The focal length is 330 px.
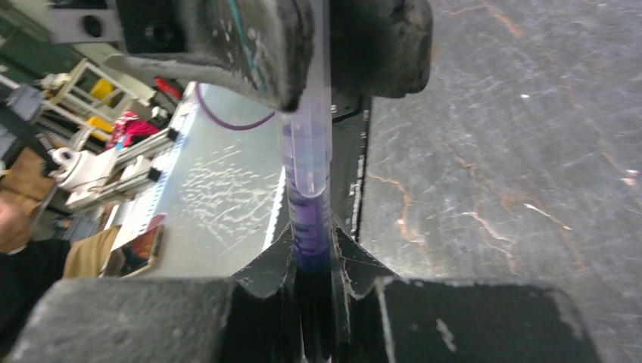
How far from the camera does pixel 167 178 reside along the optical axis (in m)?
0.675

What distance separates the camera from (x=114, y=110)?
4267 millimetres

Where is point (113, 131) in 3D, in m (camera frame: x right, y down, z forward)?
(-1.983, -0.496, 3.135)

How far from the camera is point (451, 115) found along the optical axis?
33.5cm

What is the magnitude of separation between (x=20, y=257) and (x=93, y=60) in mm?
4730

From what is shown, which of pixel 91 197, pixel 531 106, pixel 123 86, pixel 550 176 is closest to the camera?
pixel 550 176

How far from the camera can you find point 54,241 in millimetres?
900

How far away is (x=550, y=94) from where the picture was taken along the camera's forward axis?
0.283 meters

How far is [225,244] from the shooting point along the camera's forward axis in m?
0.450

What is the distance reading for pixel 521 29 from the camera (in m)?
0.335

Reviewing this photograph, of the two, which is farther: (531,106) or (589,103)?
(531,106)

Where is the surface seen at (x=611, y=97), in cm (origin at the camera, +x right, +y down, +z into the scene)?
(22.8, -6.7, 25.3)

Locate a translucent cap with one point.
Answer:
[306,159]

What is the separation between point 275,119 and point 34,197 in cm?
333.5

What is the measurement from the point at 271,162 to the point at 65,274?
75.6 cm

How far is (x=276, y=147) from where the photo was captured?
490 mm

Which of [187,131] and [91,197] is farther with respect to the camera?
[91,197]

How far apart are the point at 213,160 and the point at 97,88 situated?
4.737 meters

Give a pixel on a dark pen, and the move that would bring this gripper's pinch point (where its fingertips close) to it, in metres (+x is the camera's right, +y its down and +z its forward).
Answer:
[309,219], offset (-0.001, -0.008, -0.068)
